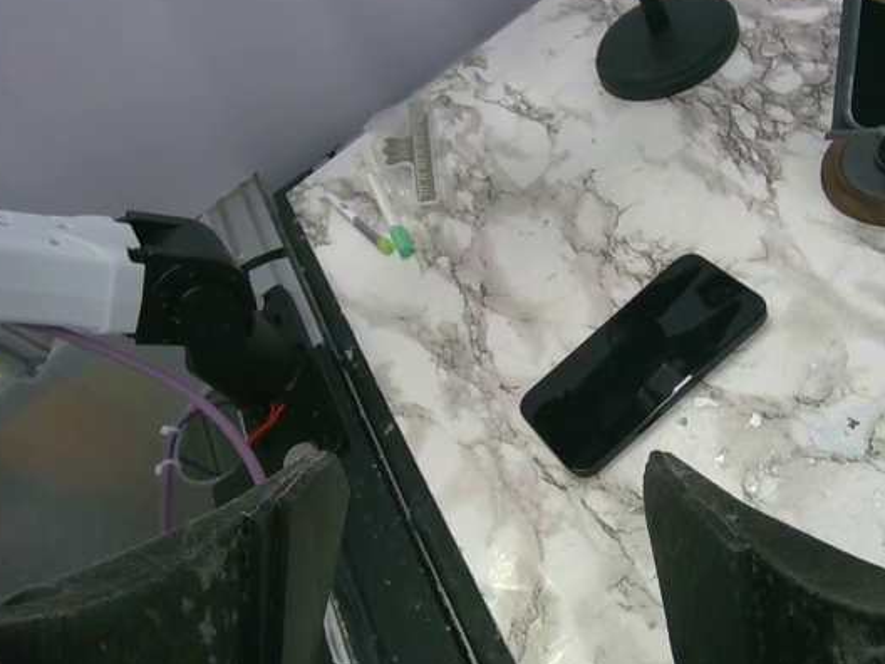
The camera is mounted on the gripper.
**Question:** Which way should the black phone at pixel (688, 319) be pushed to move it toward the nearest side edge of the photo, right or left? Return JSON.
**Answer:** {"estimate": "right"}

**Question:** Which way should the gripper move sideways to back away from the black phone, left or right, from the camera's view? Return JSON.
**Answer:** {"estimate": "left"}

